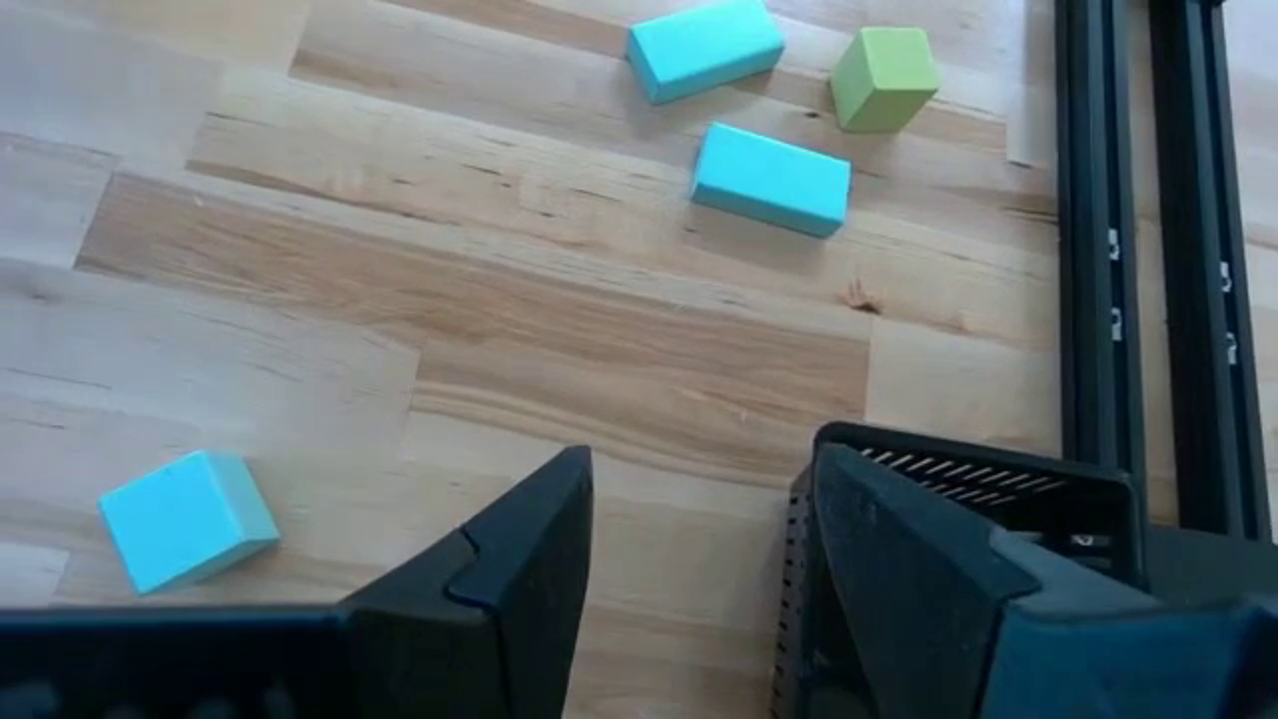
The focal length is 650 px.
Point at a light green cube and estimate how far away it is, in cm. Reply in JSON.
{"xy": [885, 78], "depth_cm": 26.2}
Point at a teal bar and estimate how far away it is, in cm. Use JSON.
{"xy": [769, 180], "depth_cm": 26.0}
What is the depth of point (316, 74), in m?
0.25
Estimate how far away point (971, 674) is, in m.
0.06
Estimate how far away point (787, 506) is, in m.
0.25
